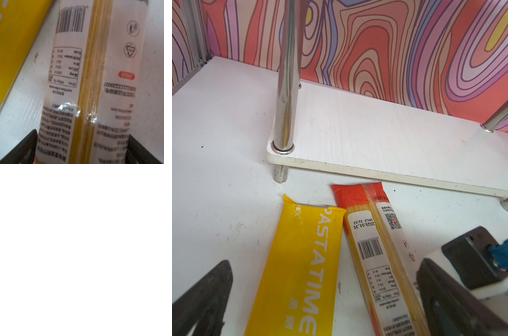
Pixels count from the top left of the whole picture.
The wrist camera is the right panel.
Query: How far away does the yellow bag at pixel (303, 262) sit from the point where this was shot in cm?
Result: About 20.8cm from the camera.
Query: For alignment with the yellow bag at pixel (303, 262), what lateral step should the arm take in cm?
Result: For the yellow bag at pixel (303, 262): 2.1cm left.
